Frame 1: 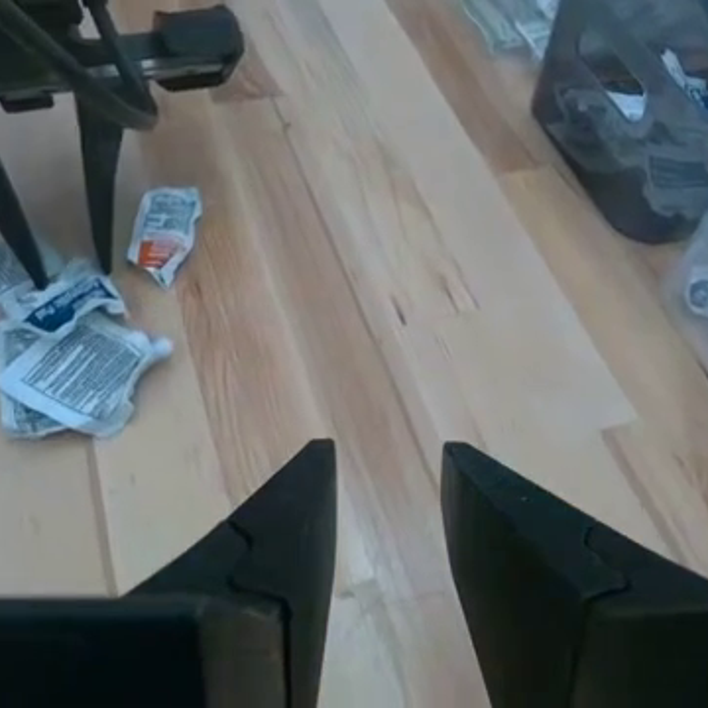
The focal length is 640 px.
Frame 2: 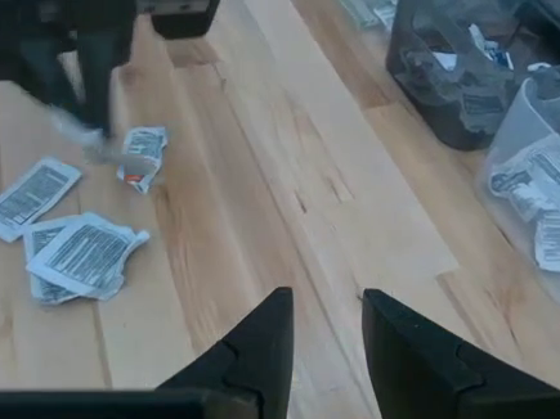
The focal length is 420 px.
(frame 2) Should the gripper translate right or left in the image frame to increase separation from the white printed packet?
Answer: Right.
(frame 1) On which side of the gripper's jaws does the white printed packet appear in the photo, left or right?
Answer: Left.
